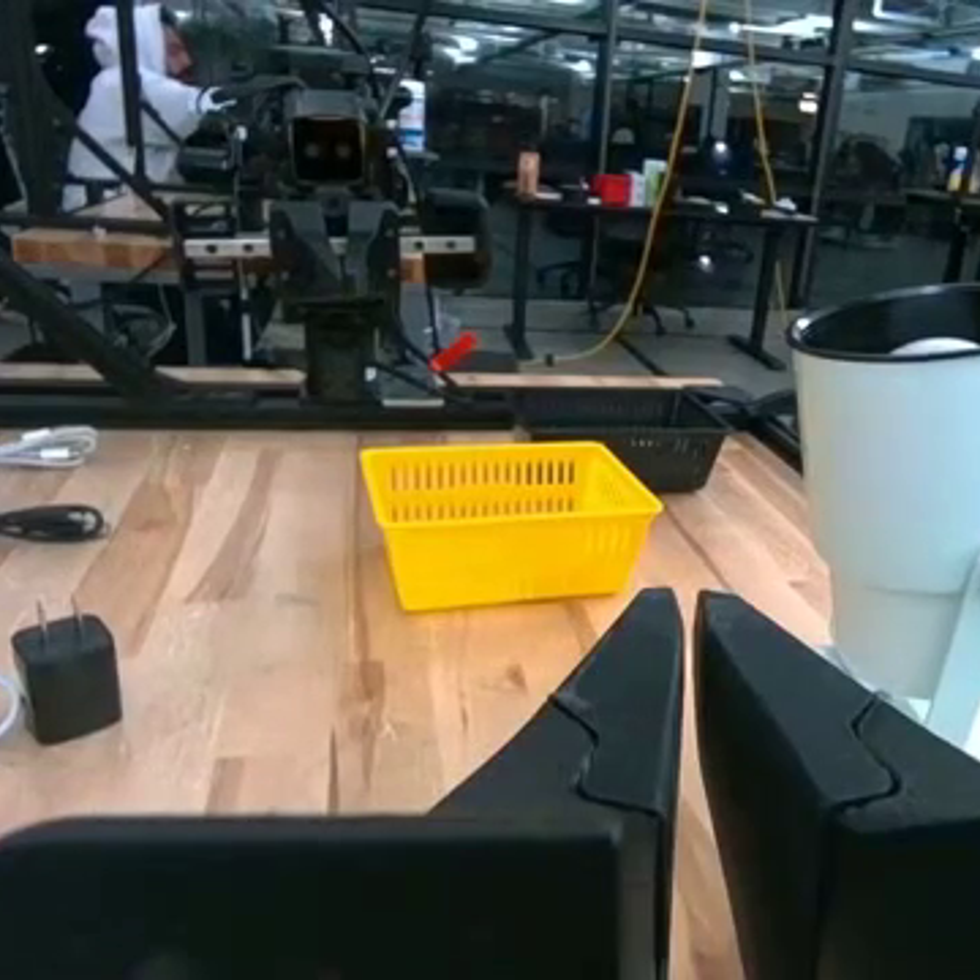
In the photo, the cylinder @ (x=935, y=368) appears, relative to the plug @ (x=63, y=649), more to the right.
In image terms, the vertical direction the cylinder must move to reach the plug is down.
